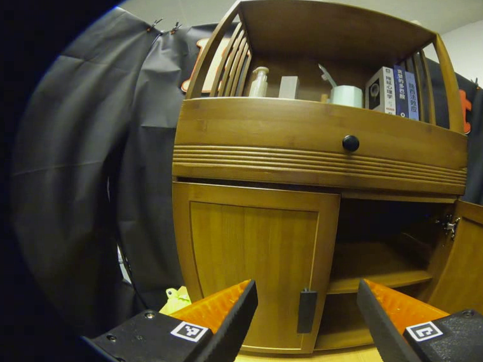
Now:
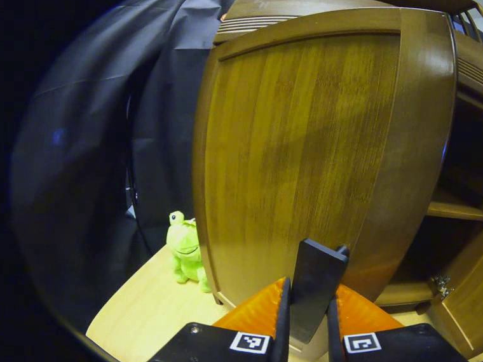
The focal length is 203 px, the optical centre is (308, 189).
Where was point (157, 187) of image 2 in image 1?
[147, 262]
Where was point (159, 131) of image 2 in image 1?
[141, 213]
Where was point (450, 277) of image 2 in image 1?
hidden
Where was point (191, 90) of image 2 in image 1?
[164, 174]
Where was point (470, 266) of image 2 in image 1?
hidden
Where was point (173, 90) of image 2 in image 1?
[148, 174]
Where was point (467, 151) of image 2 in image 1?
[413, 218]
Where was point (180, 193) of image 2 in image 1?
[167, 264]
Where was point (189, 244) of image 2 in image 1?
hidden
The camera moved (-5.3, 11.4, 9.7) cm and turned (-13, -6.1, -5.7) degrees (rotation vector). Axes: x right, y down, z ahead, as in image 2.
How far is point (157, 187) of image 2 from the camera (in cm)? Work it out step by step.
Match in image 1: (147, 262)
Lens distortion: too large to triangulate
Depth by eye ~ 51.4 cm
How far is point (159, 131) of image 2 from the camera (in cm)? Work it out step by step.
Match in image 1: (141, 213)
Lens distortion: too large to triangulate
Depth by eye ~ 47.3 cm
